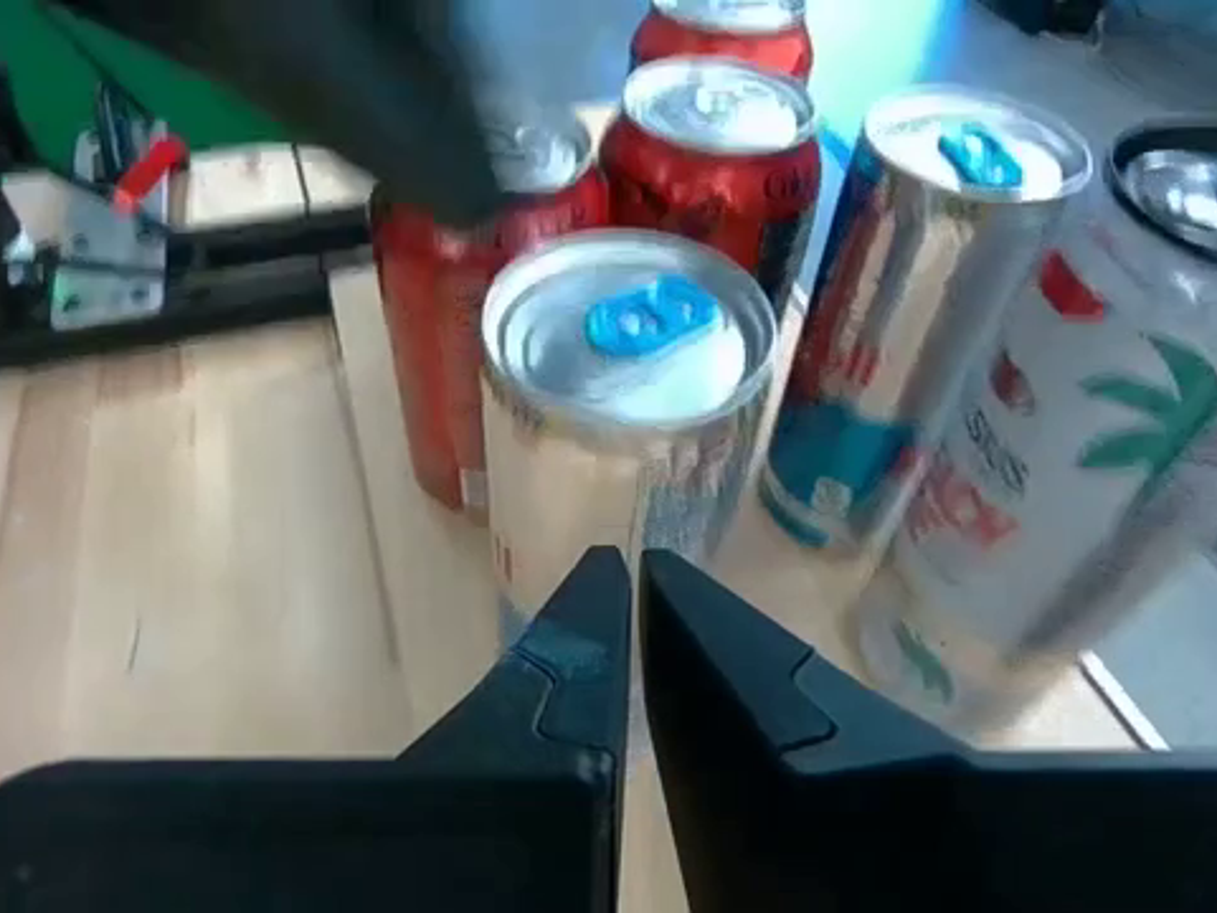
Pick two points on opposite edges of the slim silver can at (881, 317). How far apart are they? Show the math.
True size ≈ 13.5 cm
Edges: (772, 514), (1003, 100)
Size in pixels = sqrt((1003 - 772)^2 + (514 - 100)^2) = 474 px
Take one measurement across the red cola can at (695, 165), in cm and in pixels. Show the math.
True size ≈ 5.9 cm
Edges: (607, 136), (812, 204)
Size in pixels = sqrt((812 - 607)^2 + (204 - 136)^2) = 216 px
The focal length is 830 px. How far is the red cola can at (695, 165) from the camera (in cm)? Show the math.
Distance from the camera = focal length * true size / size in pixels = 830 * 5.9 / 216 = 22.7 cm
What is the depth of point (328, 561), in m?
0.322
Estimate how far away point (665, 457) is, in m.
0.129
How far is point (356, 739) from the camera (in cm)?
27.4
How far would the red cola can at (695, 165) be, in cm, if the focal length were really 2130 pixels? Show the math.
Distance from the camera = focal length * true size / size in pixels = 2130 * 5.9 / 216 = 58.2 cm
